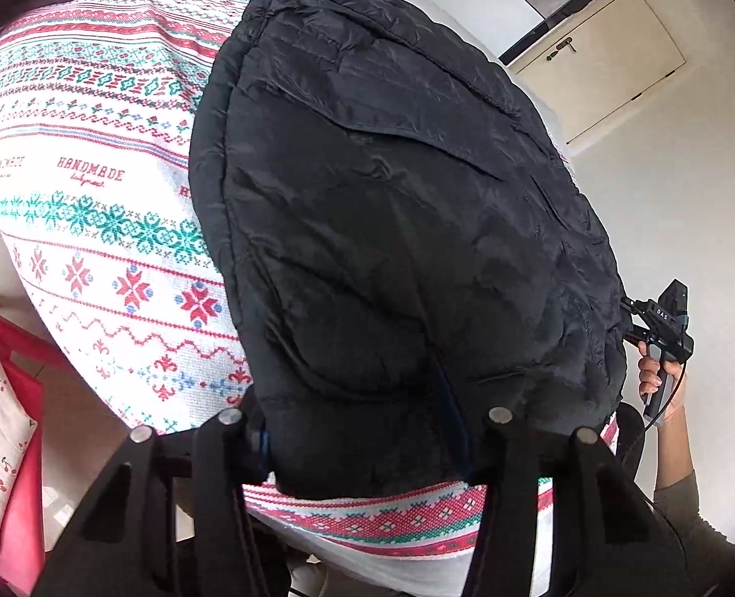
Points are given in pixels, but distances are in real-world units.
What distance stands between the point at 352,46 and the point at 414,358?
0.216 metres

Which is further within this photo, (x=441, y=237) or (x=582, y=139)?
(x=582, y=139)

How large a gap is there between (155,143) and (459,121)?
8.01 inches

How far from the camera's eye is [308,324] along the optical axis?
0.097 meters

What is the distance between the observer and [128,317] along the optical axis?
9.1 cm

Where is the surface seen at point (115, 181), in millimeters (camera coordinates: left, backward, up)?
(114, -98, 51)

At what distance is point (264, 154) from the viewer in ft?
0.371

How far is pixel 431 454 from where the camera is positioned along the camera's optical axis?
91mm

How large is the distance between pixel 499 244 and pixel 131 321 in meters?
0.190

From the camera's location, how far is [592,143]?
1.971 meters

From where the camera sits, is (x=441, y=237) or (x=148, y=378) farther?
(x=441, y=237)

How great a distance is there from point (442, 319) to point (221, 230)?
0.095 meters

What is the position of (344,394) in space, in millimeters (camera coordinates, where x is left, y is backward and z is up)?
(7, -92, -29)

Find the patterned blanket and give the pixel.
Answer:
[93, 214]

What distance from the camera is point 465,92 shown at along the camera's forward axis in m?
0.217

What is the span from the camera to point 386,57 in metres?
0.182

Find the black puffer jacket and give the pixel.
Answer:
(401, 224)

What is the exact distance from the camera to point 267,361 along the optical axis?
0.087 m

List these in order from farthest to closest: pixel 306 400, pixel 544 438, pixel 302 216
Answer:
pixel 302 216 → pixel 306 400 → pixel 544 438
